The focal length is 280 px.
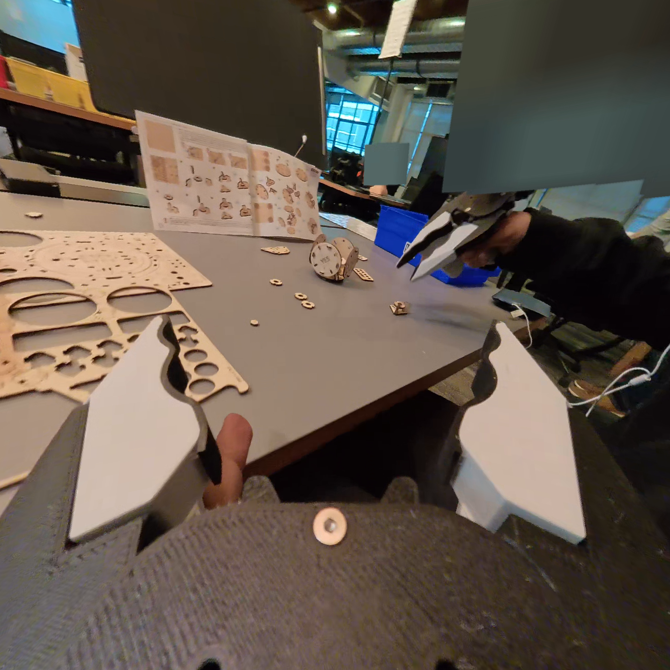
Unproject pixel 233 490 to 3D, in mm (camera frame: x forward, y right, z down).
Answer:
(113, -41, 63)

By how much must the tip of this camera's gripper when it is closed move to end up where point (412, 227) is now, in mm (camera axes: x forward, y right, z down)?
(538, 192, -249)

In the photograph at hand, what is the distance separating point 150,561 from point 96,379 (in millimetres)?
196

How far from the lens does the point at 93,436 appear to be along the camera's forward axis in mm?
70

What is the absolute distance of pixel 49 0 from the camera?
367.5 centimetres

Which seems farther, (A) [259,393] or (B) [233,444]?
(A) [259,393]

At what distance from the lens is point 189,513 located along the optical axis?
0.07 meters

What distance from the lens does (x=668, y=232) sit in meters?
1.62

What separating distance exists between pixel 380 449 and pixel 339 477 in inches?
2.29

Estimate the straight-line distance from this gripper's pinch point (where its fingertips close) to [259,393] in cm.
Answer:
11.1

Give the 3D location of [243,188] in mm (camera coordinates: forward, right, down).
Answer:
(537, -176, -279)

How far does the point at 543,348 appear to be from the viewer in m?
2.29

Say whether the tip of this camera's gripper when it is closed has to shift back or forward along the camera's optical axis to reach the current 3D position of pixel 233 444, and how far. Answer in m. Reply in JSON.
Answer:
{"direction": "back", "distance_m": 0.024}

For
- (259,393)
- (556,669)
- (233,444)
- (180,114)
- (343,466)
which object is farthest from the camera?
(180,114)

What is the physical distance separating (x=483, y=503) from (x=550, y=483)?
15 mm

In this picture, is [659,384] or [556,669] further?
[659,384]

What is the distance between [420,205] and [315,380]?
2.51m

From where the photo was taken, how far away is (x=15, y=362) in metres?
0.18

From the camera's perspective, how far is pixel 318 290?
1.406 feet

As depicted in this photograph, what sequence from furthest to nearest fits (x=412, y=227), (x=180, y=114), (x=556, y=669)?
(x=412, y=227)
(x=180, y=114)
(x=556, y=669)

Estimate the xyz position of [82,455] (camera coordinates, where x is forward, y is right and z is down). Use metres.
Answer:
(0.065, -0.059, 0.028)

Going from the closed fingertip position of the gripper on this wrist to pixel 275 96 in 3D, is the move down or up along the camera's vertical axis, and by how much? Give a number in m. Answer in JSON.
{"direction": "up", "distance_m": 0.473}

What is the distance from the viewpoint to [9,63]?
1.13 metres

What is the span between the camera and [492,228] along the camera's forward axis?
0.35 metres

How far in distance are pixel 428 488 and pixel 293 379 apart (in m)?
0.16

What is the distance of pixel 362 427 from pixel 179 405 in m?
0.24

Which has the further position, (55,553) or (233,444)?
(233,444)
